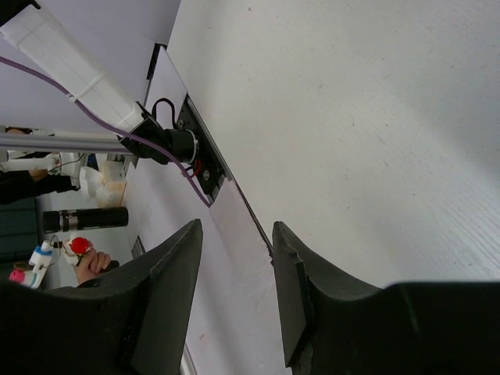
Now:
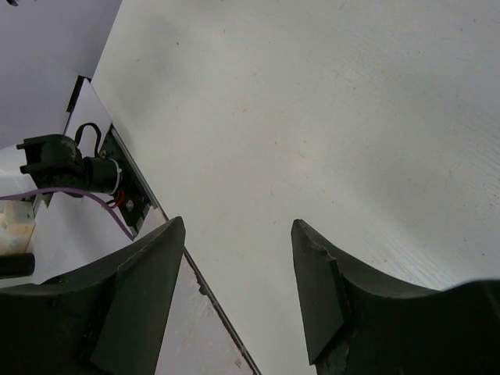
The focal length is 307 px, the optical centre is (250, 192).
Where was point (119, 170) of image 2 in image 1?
[196, 141]
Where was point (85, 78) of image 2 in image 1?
[161, 45]
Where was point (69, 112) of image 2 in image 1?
[149, 80]
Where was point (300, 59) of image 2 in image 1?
[387, 29]
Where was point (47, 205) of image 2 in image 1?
[135, 166]
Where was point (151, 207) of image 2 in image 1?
[225, 178]
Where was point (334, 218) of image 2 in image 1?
[414, 211]
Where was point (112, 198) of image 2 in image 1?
[190, 165]
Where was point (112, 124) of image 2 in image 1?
[187, 93]
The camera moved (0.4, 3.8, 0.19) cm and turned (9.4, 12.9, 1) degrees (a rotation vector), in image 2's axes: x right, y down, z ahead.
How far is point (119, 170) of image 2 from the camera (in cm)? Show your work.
Same point in image 1: (196, 141)
Lens distortion: small
With the camera's turn undone = (196, 141) rotated by (-9.4, -12.9, -1) degrees = (121, 192)
Shift in y = 192 - 170 = 22 px
Pixels from centre = 192 - 192 = 0 px
Depth = (focal length * move down - pixels from centre * move ahead) / shift = (307 * 3.8 - 0 * 0.19) / 22 = (1166.6 - 0) / 22 = 1166.6 / 22 = 53.0 cm
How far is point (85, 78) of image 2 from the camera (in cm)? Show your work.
Same point in image 1: (161, 45)
Lens distortion: small
With the camera's turn undone = (161, 45) rotated by (-9.4, -12.9, -1) degrees = (86, 95)
Shift in y = 95 - 78 = 17 px
Pixels from centre = 95 - 192 = -97 px
Depth = (focal length * move down - pixels from centre * move ahead) / shift = (307 * 3.8 - (-97) * 0.19) / 17 = (1166.6 - (-18.43)) / 17 = 1185.03 / 17 = 69.7 cm
